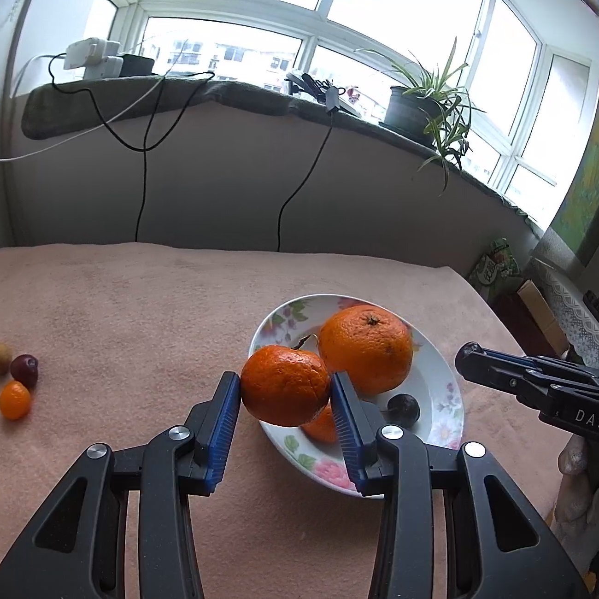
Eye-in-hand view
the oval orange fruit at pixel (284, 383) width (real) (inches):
1.5
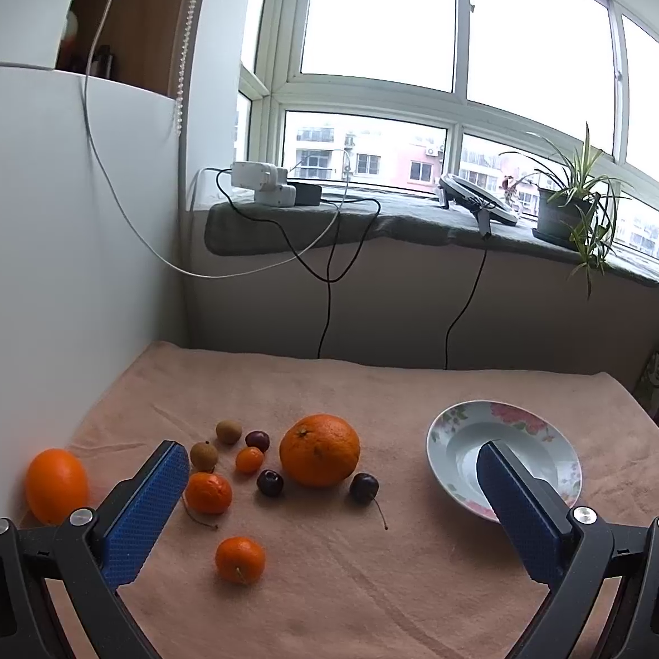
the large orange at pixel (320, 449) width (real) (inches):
2.8
